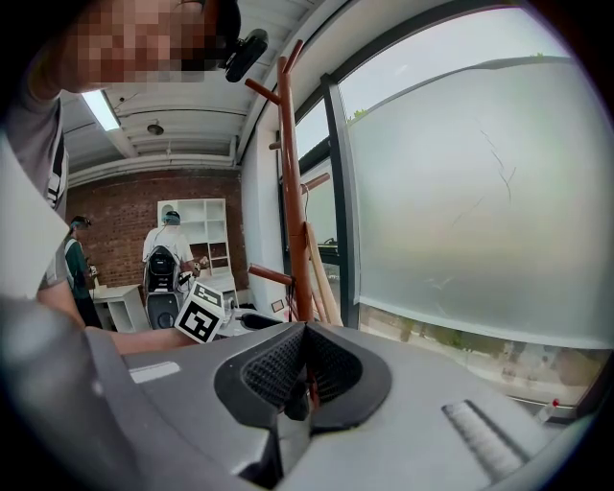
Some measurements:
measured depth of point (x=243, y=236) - 251 centimetres
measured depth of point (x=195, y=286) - 20 centimetres
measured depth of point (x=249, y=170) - 179 centimetres
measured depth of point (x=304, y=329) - 10 centimetres
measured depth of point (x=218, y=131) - 164 centimetres
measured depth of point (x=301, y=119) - 129 centimetres
